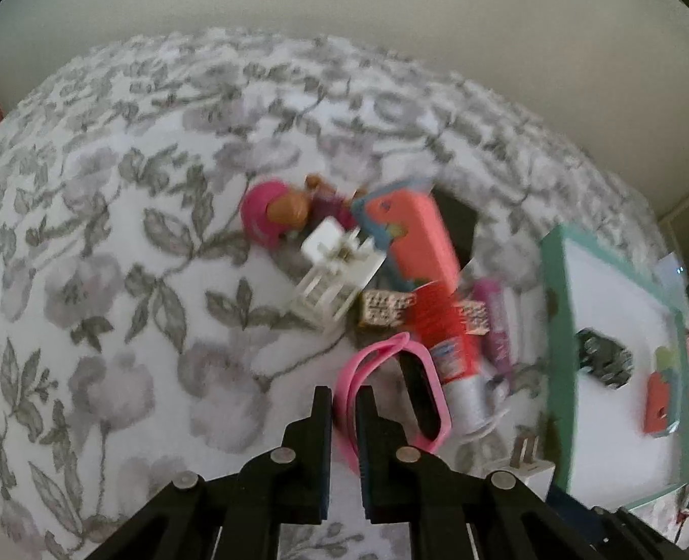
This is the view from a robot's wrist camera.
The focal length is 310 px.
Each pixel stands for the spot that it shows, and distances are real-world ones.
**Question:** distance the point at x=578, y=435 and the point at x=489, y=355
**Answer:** 109 millimetres

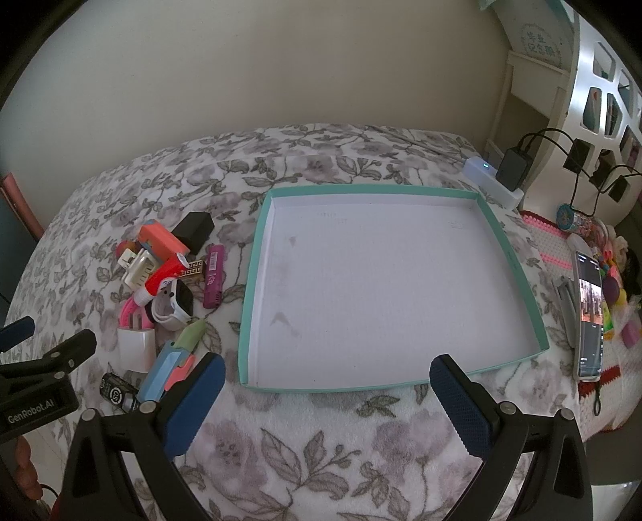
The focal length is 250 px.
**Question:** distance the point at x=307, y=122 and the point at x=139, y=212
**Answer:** 412 millimetres

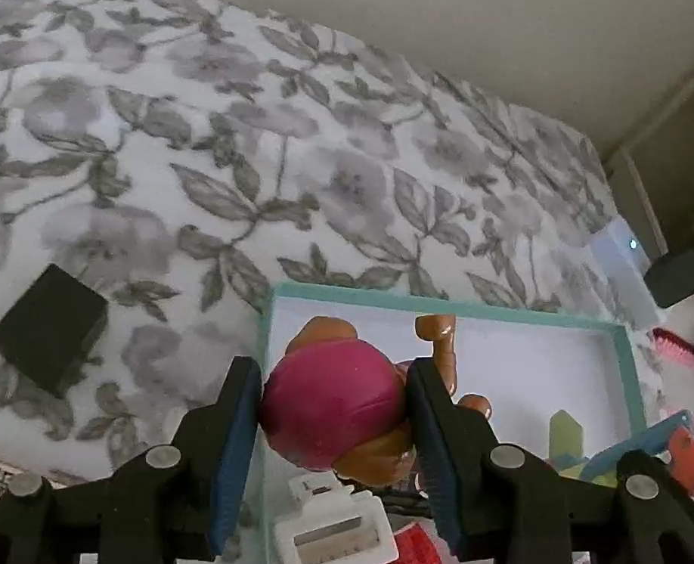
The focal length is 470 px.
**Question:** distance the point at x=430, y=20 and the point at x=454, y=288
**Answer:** 302 millimetres

